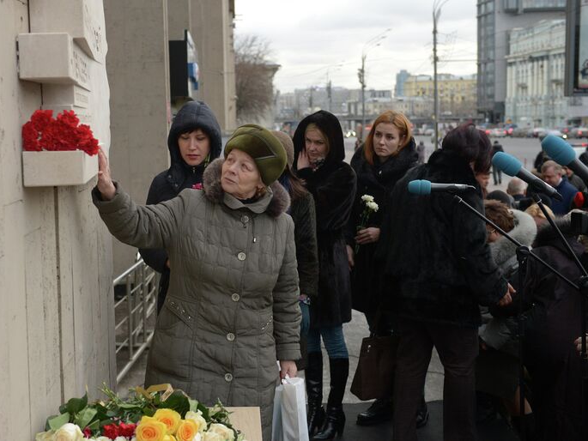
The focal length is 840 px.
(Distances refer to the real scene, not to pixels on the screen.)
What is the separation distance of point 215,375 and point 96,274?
0.64m

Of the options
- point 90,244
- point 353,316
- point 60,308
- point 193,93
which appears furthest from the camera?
point 193,93

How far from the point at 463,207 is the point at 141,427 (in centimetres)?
246

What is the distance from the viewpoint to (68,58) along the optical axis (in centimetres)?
240

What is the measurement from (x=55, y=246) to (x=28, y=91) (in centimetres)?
55

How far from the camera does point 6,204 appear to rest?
218 cm

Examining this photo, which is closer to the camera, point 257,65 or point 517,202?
point 517,202

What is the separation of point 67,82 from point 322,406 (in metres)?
3.64

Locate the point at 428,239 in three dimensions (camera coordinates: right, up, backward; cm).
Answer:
(75, -11, -467)

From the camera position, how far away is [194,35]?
18591mm

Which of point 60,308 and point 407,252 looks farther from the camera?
point 407,252

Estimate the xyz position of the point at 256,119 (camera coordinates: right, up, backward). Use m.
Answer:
(-2.53, 6.74, -56.03)

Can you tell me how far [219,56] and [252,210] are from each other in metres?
20.8

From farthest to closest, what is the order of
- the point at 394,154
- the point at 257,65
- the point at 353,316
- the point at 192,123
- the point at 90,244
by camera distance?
the point at 257,65 → the point at 353,316 → the point at 394,154 → the point at 192,123 → the point at 90,244

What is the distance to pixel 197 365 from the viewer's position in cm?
332

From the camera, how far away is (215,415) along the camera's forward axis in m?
2.88

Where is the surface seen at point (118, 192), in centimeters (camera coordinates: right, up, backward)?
(-62, 10, -295)

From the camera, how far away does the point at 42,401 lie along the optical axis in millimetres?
2579

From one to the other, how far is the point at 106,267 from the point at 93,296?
41cm

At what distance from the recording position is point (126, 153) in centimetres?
964

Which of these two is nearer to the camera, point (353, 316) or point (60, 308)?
point (60, 308)

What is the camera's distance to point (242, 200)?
3.41 meters

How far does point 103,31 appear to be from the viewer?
3.68 m
